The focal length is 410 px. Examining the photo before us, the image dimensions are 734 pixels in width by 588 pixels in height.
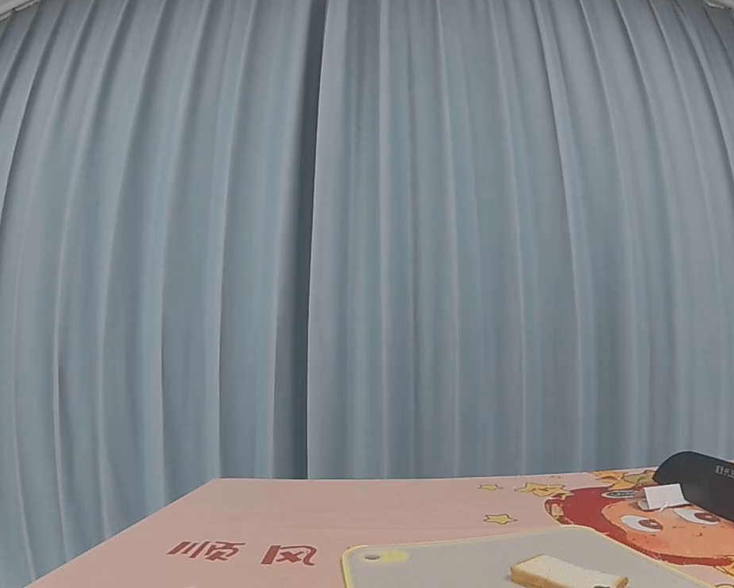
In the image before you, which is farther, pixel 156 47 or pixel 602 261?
pixel 156 47

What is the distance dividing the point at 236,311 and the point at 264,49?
0.97 m

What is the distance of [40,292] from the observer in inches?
49.63

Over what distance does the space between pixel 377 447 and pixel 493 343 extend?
1.511ft

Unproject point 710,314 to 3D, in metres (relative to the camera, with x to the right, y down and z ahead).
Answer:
(1.219, 0.006, 1.217)

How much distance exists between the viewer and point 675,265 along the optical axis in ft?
4.14

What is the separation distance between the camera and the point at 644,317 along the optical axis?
1223mm

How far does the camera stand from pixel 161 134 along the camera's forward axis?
4.487ft

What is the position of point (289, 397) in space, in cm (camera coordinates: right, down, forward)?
(-22.4, 28.9, 114.7)

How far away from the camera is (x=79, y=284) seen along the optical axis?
1.27 metres

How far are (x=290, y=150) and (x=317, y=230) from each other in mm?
301

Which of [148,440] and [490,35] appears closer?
[148,440]

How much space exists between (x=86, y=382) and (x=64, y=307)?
274mm

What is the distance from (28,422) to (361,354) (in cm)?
119.9

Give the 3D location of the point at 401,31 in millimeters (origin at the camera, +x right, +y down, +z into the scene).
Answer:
(117, -990, 1471)

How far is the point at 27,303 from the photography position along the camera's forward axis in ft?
4.11

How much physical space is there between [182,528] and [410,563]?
26.0 cm

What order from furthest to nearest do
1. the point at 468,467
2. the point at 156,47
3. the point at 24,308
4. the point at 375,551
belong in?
the point at 156,47
the point at 24,308
the point at 468,467
the point at 375,551

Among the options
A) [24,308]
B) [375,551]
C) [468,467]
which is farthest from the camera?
[24,308]

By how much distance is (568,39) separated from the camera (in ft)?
4.86

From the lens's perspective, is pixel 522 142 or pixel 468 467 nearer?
pixel 468 467

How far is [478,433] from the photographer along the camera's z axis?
1.13 meters

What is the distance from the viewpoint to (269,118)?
1.36 meters
